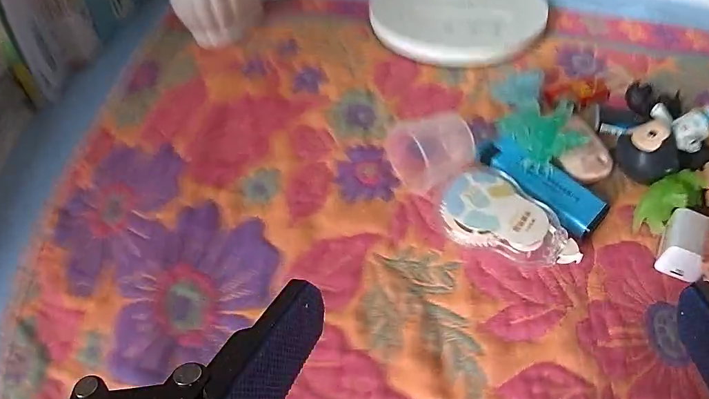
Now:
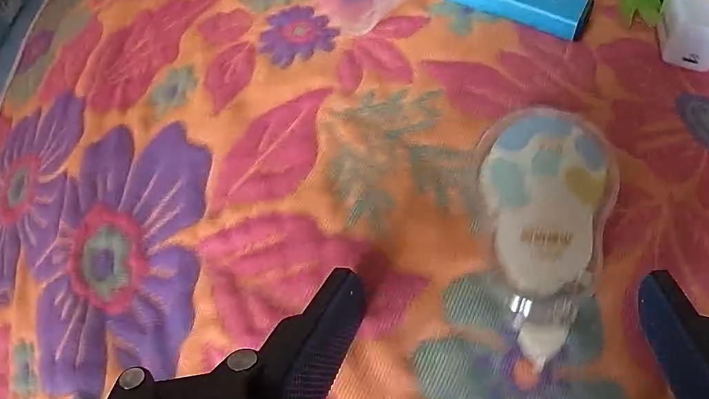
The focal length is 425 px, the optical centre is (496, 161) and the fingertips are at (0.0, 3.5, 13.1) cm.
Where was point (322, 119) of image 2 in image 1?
[369, 260]
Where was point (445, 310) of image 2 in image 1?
out of view
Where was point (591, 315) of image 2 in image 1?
out of view
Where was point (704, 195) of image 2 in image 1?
[635, 393]
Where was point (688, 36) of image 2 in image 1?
[676, 256]
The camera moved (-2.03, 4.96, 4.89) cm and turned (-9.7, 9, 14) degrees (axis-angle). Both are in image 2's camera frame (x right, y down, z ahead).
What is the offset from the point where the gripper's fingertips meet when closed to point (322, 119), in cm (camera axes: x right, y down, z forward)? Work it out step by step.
Match in image 1: (369, 260)
Lens distortion: too large to triangulate
Depth by eye ≈ 15.0 cm
Right of the camera ≈ -6.6 cm
Down from the camera ≈ -1.6 cm
From the fingertips = (right, down, depth) - fingertips = (-6.6, -1.6, 15.0) - (0.0, 3.5, 13.1) = (-6.6, -5.1, 1.9) cm
Would closing now pinch that exact spot? no
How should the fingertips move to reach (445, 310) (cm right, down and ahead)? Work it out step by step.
Match in image 1: out of view, so can't triangulate
Depth by eye ≈ 11.7 cm
Right of the camera ≈ -1.5 cm
Down from the camera ≈ 4.3 cm
From the fingertips = (right, down, depth) - fingertips = (-1.5, 4.3, 11.7) - (0.0, 3.5, 13.1) = (-1.5, 0.8, -1.4) cm
Would closing now pinch that exact spot? yes
